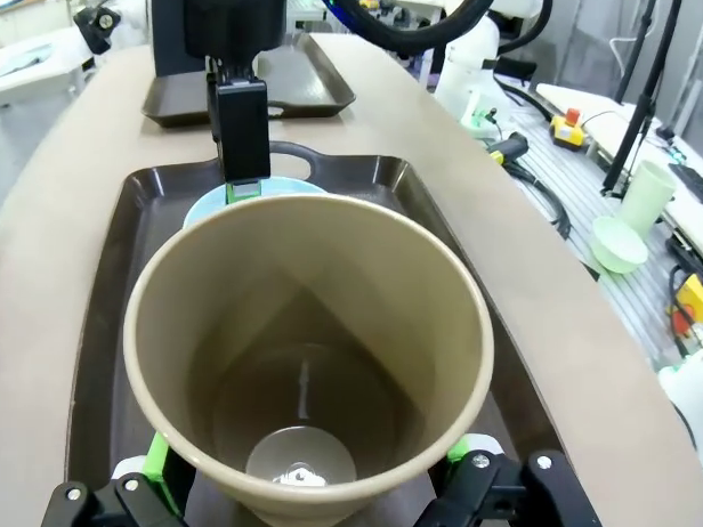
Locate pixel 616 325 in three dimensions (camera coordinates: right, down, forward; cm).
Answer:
(24.8, 5.6, 33.0)

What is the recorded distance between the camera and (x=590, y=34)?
2.746m

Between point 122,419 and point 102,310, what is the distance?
0.263ft

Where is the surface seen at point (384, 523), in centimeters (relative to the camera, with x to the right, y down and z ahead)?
(1.9, 14.2, 19.6)

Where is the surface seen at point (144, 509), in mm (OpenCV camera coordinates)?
(-48, 58, 77)

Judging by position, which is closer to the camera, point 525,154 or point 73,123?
point 73,123

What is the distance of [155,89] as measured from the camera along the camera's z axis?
52.1 cm

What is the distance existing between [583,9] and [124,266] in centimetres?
388.6

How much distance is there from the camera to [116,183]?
0.388 metres

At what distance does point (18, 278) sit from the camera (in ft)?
0.920

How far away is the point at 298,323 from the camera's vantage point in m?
0.164

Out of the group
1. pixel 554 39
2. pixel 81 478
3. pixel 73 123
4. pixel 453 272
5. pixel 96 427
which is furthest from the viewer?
pixel 554 39

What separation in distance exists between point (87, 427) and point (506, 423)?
26.2 cm

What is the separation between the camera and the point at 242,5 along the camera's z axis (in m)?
0.202

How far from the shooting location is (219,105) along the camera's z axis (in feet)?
0.717

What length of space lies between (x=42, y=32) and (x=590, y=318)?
450.7 centimetres

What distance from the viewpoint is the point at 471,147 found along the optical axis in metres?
0.526

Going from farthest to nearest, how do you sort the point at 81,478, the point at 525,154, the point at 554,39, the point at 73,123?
the point at 554,39
the point at 525,154
the point at 73,123
the point at 81,478

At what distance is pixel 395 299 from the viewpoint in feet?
0.452

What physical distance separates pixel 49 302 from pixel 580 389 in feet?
1.393

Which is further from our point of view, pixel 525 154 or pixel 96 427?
pixel 525 154

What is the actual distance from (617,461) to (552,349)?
0.106m

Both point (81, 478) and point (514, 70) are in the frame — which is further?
point (514, 70)
